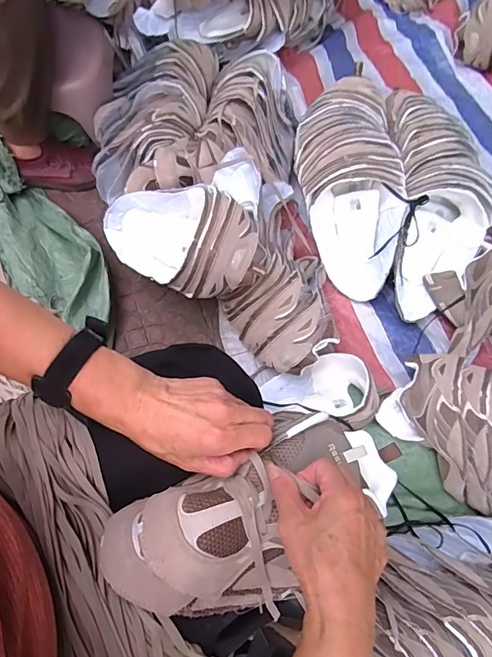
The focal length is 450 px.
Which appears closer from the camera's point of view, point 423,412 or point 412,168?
point 423,412

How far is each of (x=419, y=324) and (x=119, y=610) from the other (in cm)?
73.4

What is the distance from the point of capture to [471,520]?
70.1cm

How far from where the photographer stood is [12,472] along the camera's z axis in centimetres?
37.2

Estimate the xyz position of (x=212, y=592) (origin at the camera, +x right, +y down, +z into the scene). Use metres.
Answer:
(-0.028, 0.218, 0.343)

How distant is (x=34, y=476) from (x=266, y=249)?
525 mm

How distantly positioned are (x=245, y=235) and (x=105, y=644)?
58.4 cm

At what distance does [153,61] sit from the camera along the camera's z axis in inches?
40.05

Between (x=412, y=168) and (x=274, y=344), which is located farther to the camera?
(x=412, y=168)

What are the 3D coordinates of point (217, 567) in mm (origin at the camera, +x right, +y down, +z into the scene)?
(-24, 195, 341)

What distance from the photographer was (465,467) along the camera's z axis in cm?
70.5

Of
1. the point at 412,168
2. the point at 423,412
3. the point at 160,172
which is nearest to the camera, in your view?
the point at 423,412

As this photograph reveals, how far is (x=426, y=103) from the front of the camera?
943 millimetres

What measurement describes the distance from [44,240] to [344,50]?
2.954ft

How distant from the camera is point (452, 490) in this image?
73.2 cm

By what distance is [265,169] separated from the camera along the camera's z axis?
0.934m

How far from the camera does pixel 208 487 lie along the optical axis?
390mm

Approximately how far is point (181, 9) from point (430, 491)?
1.206 metres

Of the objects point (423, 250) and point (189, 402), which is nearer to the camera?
point (189, 402)

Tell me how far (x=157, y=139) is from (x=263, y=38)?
432mm

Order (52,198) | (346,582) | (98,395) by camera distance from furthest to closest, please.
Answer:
(52,198), (98,395), (346,582)

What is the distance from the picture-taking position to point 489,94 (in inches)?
46.65

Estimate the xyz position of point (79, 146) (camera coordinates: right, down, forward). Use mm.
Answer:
(-392, -414, 1059)
